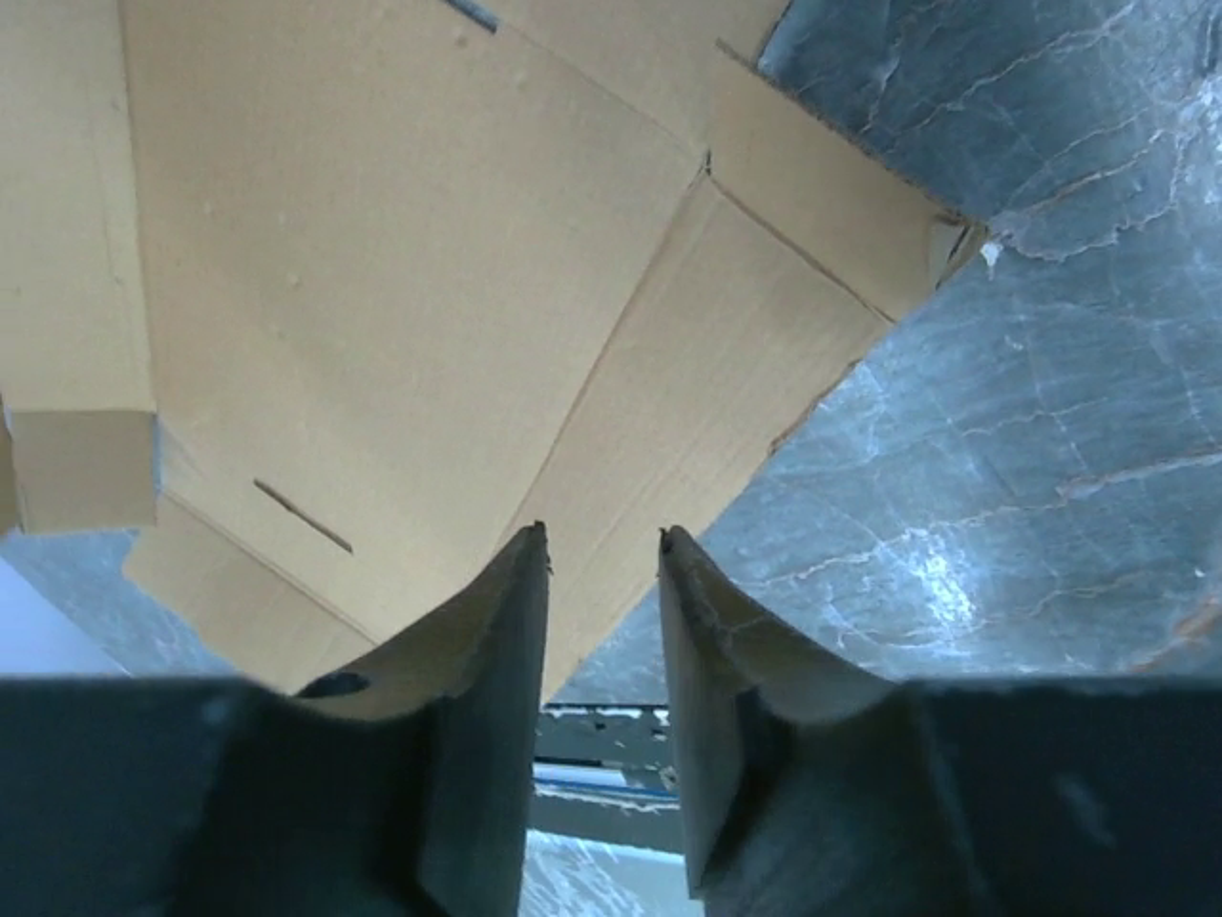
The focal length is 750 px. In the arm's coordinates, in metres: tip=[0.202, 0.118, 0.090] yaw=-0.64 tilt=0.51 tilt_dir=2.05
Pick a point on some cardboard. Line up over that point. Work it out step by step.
Cardboard: at (464, 300)
Where the gripper would land: (735, 355)
Offset right in the picture ≈ -0.089 m
Offset up in the picture ≈ -0.001 m
Picture right, in the arm's axes = (cos(yaw), sin(yaw)) = (cos(-0.64), sin(-0.64)) = (0.802, -0.597)
Picture up, in the arm's axes = (-sin(yaw), cos(yaw)) = (0.597, 0.802)
Move = offset right * picture right + offset up * picture up = -0.089 * (0.802, -0.597) + (-0.001) * (0.597, 0.802) = (-0.072, 0.052) m
New position = tip + move = (0.202, 0.118) + (-0.072, 0.052) = (0.130, 0.170) m
Distance to move = sqrt((-0.072)^2 + 0.052^2) = 0.089 m
Already lined up (within 0.02 m)? 0.089 >= 0.02, so no
